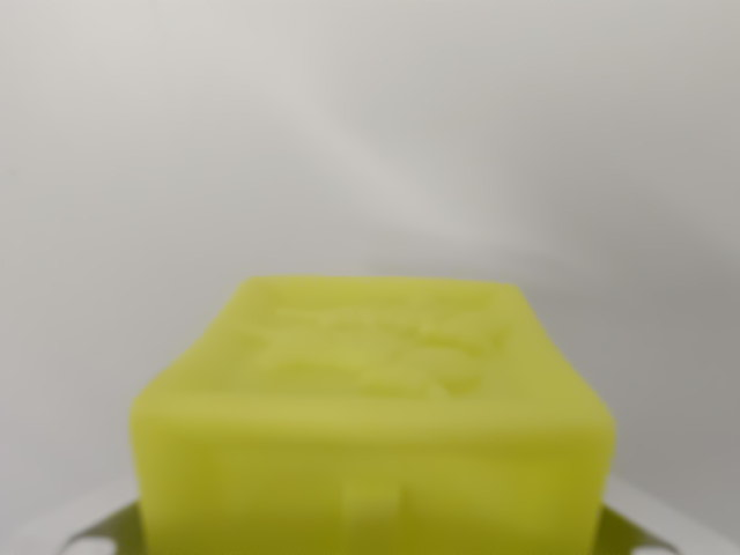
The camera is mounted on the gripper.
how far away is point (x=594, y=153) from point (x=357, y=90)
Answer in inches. 2.6 in
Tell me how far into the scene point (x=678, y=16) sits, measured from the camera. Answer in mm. 147 mm
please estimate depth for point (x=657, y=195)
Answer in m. 0.160 m
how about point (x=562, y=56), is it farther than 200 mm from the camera nope
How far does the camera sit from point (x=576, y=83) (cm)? 15.2 cm
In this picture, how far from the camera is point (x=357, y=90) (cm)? 15.1 cm
